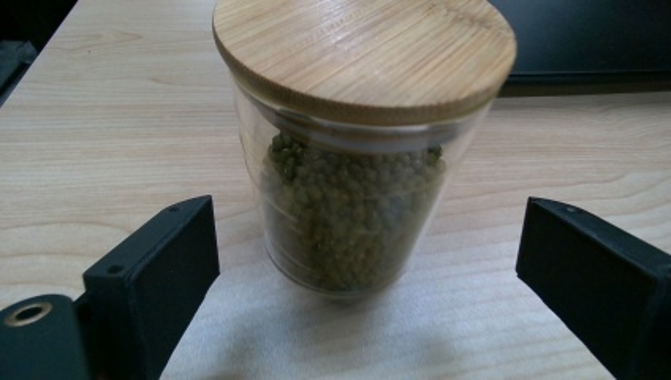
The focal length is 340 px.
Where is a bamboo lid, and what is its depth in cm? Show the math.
Pixel: (379, 62)
Opposite edges: (227, 62), (511, 62)
Apparent span = 511 − 227 = 284 px
Actual span ≈ 5.6 cm
Distance = focal length × actual span / apparent span = 340 × 5.6 / 284 = 6.7 cm
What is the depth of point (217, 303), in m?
0.121
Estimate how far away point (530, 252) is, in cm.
9.1
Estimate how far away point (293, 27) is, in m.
0.071
